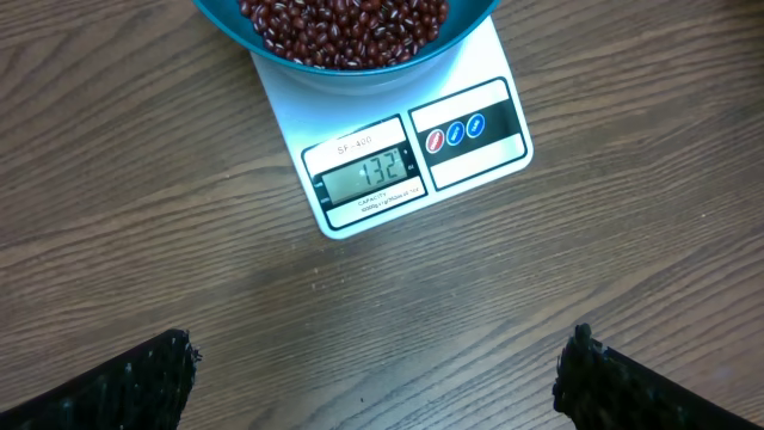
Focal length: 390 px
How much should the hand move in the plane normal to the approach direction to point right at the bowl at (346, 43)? 19 mm to the left, 64 mm up.
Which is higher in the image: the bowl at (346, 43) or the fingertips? The bowl at (346, 43).
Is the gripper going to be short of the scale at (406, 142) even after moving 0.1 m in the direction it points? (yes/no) Yes.
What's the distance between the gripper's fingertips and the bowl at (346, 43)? 171 mm.
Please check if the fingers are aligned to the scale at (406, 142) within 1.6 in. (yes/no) Yes.
